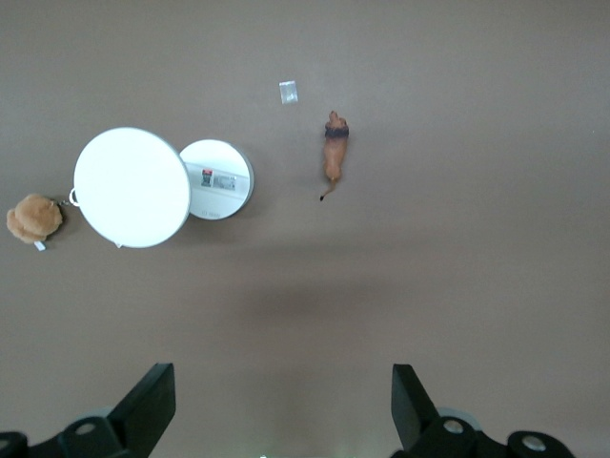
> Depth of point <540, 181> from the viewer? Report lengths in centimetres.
I'd estimate 57.2 cm.
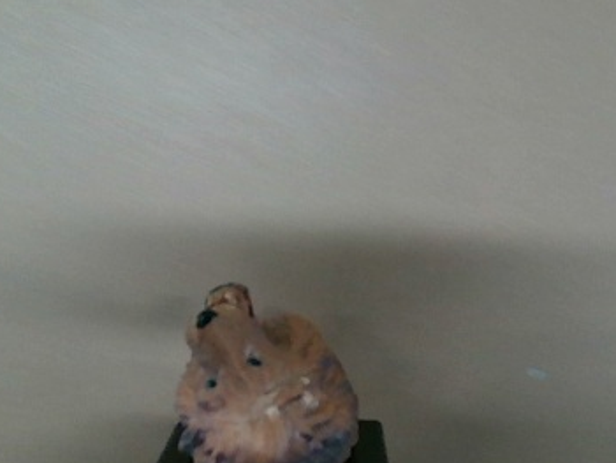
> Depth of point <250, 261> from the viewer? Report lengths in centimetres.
I'd estimate 20.3 cm.
